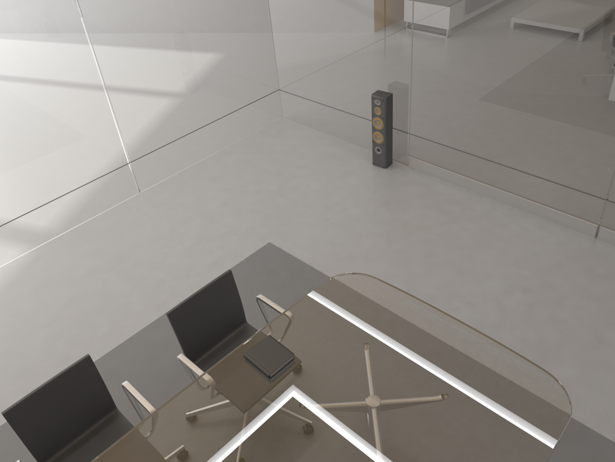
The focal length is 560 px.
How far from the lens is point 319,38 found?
520cm

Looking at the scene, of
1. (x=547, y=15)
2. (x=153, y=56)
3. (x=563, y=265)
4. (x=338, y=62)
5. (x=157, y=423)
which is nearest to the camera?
(x=157, y=423)

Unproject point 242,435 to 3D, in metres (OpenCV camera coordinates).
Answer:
(-0.27, 0.84, 2.33)

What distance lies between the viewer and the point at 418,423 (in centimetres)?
230

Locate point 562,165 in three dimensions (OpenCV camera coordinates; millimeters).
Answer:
(1866, -475, 4080)

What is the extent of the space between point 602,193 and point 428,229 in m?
1.25

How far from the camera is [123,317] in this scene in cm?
396

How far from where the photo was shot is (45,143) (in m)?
4.42

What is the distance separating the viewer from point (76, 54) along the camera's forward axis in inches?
170

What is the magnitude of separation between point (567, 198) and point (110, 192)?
3800mm

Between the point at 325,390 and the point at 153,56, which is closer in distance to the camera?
the point at 325,390

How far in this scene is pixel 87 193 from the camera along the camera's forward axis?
4849 mm

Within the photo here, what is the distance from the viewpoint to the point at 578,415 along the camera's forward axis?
305 centimetres

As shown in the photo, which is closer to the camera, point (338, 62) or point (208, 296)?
point (208, 296)

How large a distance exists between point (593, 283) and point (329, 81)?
295 centimetres

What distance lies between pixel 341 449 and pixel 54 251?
11.0ft

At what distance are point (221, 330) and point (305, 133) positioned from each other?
10.6ft

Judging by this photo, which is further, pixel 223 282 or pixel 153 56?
pixel 153 56

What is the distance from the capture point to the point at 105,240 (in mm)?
4697

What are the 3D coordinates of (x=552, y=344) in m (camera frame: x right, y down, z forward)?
(1.51, 0.70, 3.44)

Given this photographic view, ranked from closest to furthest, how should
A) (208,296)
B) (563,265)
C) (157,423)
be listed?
1. (157,423)
2. (208,296)
3. (563,265)

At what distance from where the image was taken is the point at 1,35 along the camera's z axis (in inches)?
154

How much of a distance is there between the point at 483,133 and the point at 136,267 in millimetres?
2932
